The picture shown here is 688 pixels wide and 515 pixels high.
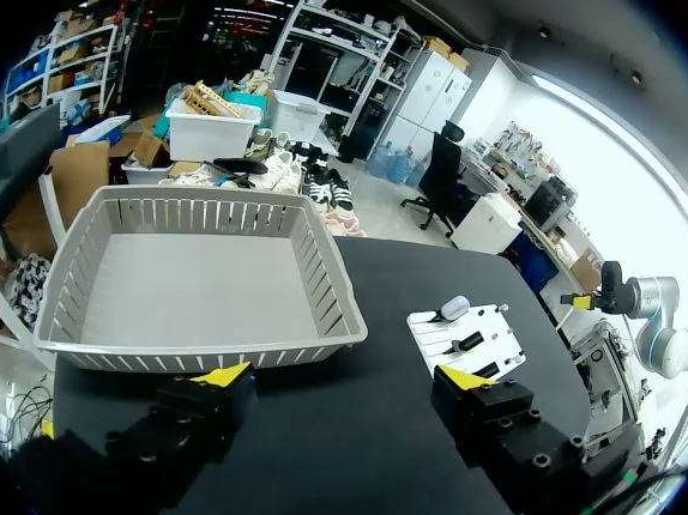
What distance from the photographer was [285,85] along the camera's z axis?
2.28 meters

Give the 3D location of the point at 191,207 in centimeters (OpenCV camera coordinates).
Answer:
(-21.8, -7.5, 31.1)

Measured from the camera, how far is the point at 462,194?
2401 millimetres

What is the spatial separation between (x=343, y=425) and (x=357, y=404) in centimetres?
3.3

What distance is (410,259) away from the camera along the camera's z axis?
0.52 metres

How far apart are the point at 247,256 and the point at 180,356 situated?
0.21 metres

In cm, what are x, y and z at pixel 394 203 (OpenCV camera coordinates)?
(55.1, -59.8, 267.8)

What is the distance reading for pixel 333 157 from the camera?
299.6 cm

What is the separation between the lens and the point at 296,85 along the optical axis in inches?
91.59

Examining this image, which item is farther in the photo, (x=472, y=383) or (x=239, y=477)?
(x=239, y=477)

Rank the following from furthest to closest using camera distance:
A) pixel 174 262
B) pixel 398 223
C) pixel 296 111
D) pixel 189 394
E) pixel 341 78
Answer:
pixel 341 78, pixel 398 223, pixel 296 111, pixel 174 262, pixel 189 394

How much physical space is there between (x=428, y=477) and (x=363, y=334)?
0.673ft

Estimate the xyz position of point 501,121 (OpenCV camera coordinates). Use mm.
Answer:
(2425, -2175, 2963)

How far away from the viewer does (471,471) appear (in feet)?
0.71

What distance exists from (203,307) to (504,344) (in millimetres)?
542

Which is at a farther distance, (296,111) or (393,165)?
(393,165)

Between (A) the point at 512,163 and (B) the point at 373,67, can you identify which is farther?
(A) the point at 512,163

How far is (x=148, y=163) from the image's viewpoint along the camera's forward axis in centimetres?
110.8

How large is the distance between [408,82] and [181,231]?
11.151 ft

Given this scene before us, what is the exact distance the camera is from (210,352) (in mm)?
166

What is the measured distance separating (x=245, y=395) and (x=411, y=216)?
106.22 inches

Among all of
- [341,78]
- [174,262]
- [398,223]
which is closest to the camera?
[174,262]

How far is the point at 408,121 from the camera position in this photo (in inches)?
116.24
